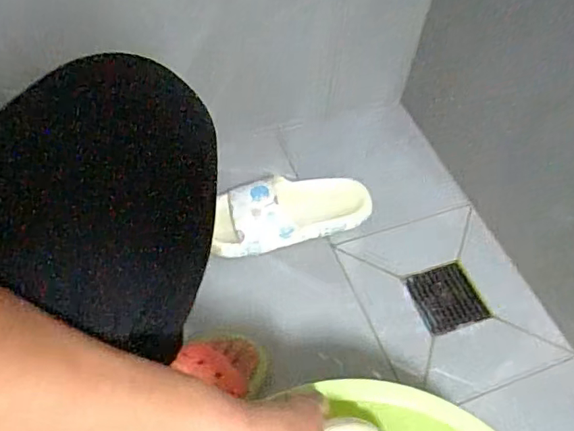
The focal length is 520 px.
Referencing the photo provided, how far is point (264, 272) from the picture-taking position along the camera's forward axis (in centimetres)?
75.3

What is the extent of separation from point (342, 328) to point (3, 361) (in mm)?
519

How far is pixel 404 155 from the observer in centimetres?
90.6

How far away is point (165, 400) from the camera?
0.304 metres

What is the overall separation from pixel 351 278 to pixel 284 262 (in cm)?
10.1

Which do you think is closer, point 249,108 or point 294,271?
point 294,271

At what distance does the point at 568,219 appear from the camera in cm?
80.2

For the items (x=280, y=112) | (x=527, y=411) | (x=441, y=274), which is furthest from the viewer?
(x=280, y=112)

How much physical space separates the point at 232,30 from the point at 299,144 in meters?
0.221

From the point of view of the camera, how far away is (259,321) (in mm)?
716

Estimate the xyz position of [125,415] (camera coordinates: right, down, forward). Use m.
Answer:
(-0.089, 0.110, 0.290)

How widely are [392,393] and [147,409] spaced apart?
10.86 inches

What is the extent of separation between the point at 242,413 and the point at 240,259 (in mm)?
433

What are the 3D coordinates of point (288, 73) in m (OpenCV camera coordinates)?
(0.002, -0.233, 0.859)

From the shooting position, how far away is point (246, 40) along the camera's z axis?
77.7 cm

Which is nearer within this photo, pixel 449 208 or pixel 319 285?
pixel 319 285

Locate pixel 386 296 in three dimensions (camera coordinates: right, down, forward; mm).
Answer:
(144, 118, 759)

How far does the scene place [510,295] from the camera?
0.776 meters

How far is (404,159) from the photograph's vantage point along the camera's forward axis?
900mm

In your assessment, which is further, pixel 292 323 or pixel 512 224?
pixel 512 224

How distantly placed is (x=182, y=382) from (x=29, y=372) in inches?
3.43

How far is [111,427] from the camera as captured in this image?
28.6 centimetres

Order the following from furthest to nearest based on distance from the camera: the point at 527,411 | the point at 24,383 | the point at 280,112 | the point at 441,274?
the point at 280,112, the point at 441,274, the point at 527,411, the point at 24,383
